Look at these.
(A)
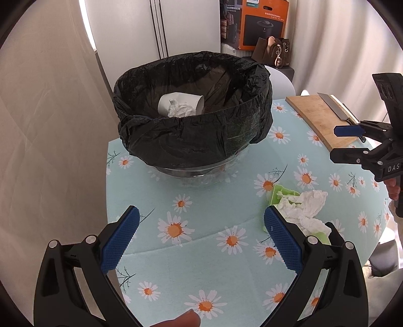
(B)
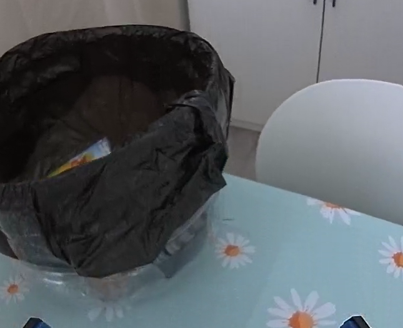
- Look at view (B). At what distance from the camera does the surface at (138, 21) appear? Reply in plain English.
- I'd estimate 110.4 centimetres.
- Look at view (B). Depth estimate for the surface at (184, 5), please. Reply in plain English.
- I'd estimate 139.8 centimetres.
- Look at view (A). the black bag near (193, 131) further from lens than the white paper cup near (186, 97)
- No
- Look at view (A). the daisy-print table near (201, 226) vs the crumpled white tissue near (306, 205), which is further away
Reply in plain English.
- The farther one is the daisy-print table.
